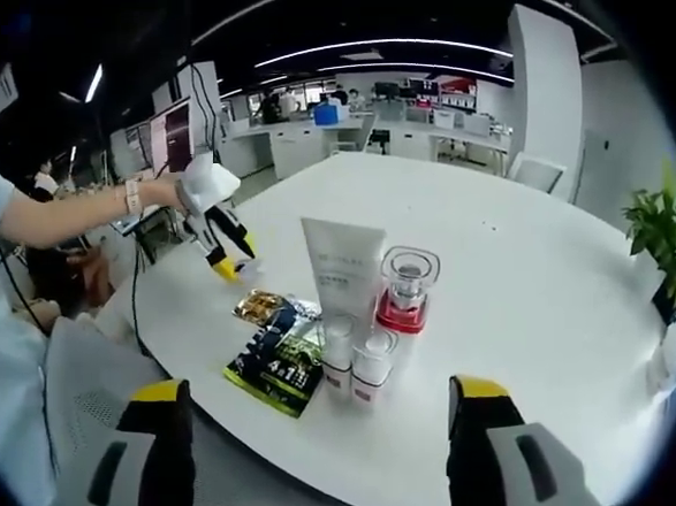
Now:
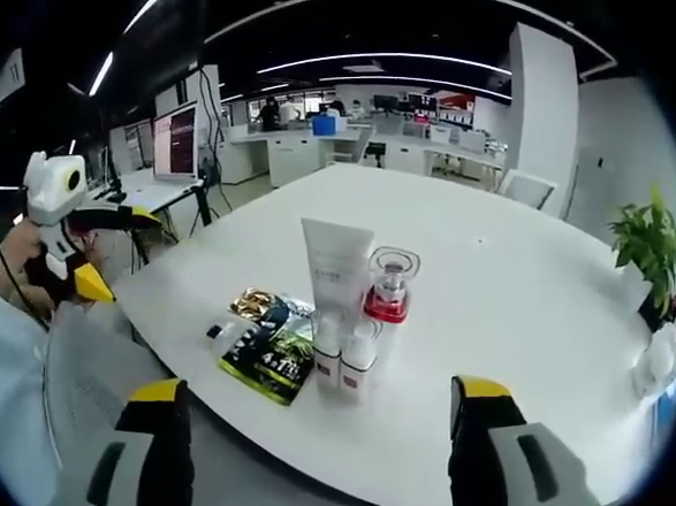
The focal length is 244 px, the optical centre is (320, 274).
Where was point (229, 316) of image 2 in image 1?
[234, 321]
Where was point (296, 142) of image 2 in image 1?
[299, 133]
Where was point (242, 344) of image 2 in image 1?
[247, 351]
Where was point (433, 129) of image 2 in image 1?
[437, 114]
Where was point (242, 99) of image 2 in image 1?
[241, 93]
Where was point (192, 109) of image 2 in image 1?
[186, 106]
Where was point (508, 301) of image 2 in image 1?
[526, 294]
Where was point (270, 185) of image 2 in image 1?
[275, 178]
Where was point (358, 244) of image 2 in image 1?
[368, 245]
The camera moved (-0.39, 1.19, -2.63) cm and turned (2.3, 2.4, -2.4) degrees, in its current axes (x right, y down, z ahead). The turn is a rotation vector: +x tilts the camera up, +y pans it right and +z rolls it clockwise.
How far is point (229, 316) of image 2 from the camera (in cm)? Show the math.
Match in image 1: (234, 321)
Lens distortion: small
Corrected for the turn = (234, 321) rotated by (-2.3, -2.4, 2.4) degrees = (219, 328)
Disparity in y = 328 - 316 = 12 px
Pixels from centre = 328 - 274 = 54 px
Depth = (focal length * move down - pixels from centre * move ahead) / disparity = (244 * 1.19 - 54 * (-2.63)) / 12 = (290.36 - (-142.02)) / 12 = 432.38 / 12 = 36.0 cm
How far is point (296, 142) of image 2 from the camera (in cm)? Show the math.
Match in image 1: (299, 133)
Lens distortion: too large to triangulate
Depth by eye ~ 256.2 cm
